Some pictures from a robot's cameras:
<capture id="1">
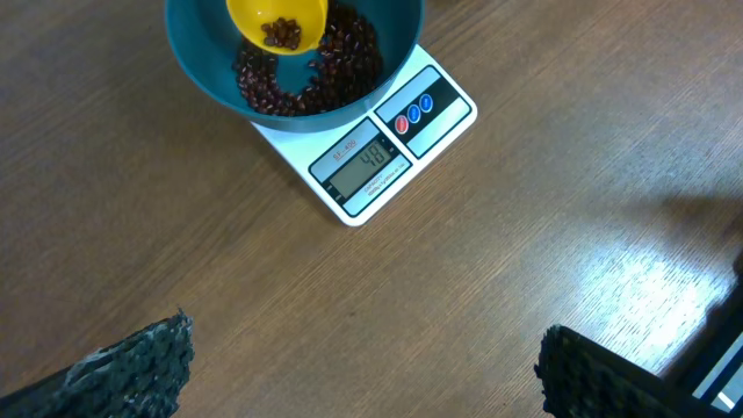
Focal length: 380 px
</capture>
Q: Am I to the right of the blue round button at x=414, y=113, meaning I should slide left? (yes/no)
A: no
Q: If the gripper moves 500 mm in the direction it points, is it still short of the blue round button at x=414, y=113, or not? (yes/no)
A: no
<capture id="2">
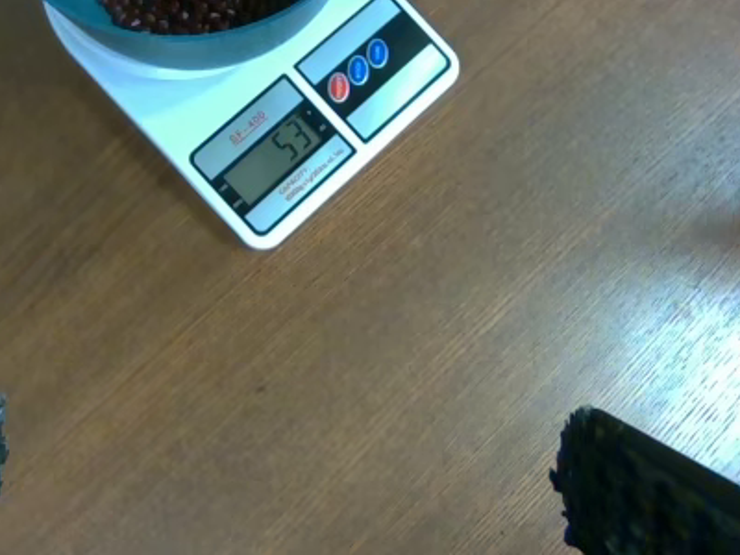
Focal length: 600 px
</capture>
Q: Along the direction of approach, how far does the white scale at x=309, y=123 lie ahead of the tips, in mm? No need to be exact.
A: 235 mm
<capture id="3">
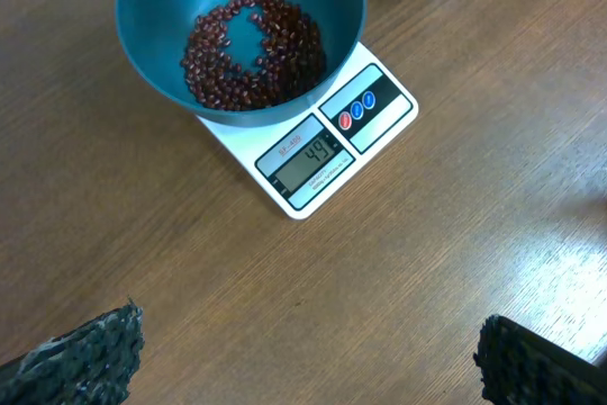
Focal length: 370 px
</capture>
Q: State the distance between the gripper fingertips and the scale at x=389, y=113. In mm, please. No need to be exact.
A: 263 mm
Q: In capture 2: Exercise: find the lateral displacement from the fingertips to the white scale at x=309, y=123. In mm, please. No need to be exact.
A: right by 10 mm
